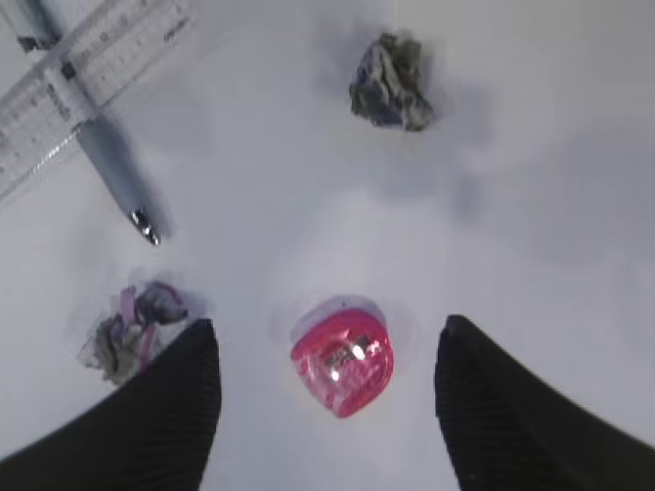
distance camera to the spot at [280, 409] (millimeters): 229
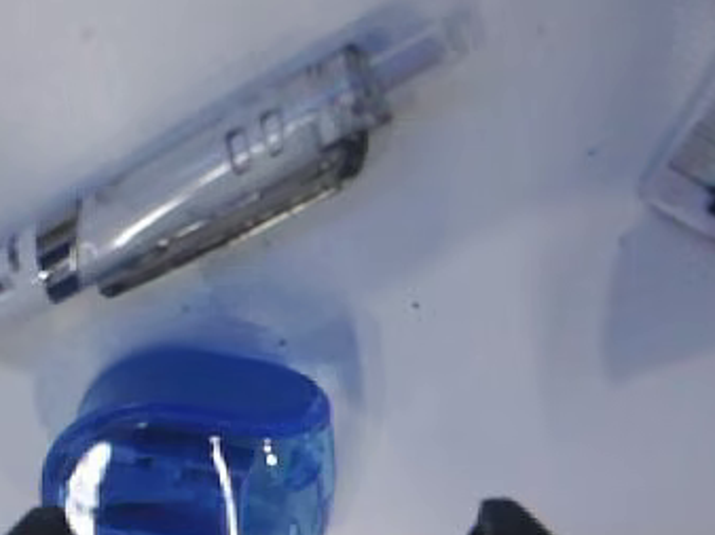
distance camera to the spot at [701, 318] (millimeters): 143
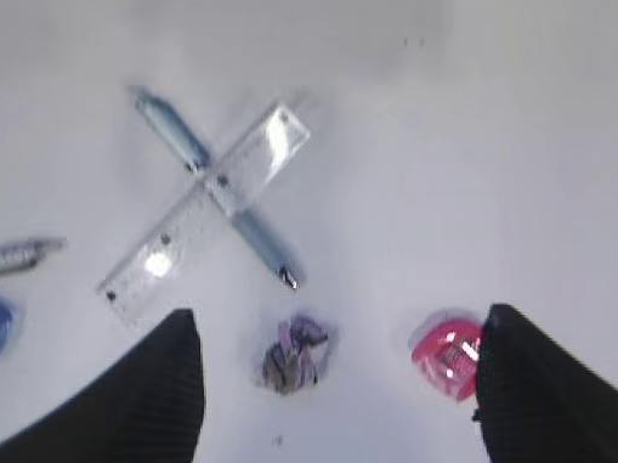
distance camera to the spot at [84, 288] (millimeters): 359
